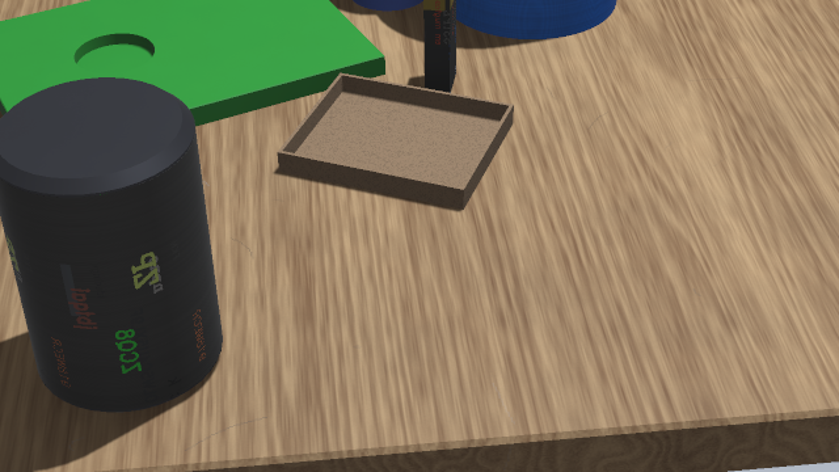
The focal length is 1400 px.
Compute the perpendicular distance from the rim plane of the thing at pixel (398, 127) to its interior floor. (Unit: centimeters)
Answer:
0.9
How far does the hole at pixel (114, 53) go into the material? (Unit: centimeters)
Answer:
0.7
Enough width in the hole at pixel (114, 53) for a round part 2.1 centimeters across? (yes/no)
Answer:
yes
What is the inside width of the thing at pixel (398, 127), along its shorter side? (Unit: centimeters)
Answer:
7.3
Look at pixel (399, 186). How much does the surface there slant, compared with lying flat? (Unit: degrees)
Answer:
90
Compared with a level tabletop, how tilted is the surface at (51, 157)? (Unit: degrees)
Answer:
0
